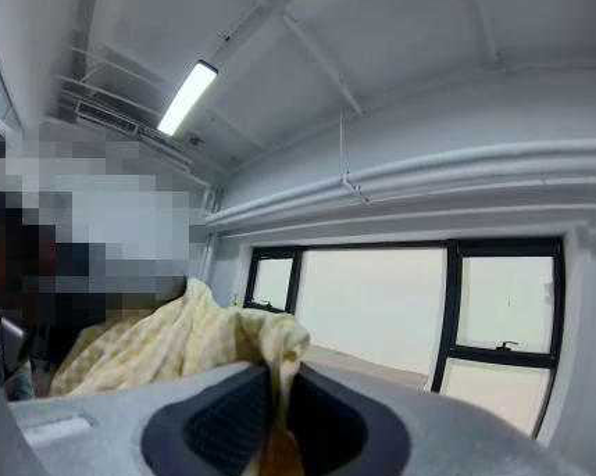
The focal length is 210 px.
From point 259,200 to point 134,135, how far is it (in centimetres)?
228.6

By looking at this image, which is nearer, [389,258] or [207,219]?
[389,258]

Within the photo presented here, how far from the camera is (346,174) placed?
5.039ft

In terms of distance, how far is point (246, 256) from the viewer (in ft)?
10.903

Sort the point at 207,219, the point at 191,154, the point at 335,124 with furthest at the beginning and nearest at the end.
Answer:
the point at 191,154 → the point at 207,219 → the point at 335,124

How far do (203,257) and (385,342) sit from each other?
10.997 feet

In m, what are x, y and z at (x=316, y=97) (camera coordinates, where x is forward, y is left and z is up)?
(2.325, -0.242, 1.695)

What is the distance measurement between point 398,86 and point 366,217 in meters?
1.520

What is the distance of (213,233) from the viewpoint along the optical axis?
12.203 feet

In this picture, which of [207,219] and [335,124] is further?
[207,219]

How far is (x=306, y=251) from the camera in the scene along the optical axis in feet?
9.292

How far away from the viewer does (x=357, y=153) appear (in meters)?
2.136

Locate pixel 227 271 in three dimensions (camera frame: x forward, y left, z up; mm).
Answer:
(3325, 1177, -548)

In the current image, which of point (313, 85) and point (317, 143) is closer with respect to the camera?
point (313, 85)

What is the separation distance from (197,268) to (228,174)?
1945mm

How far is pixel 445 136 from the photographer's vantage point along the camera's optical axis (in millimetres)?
1571

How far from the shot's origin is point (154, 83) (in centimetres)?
204.1

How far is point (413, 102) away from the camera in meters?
1.850

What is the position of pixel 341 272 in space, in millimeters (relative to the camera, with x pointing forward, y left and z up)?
(2398, -503, -397)

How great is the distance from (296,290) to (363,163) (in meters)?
1.717

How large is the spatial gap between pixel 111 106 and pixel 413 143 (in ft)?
13.648

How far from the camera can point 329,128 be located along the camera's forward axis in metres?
2.526

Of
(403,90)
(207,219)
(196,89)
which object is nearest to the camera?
(196,89)
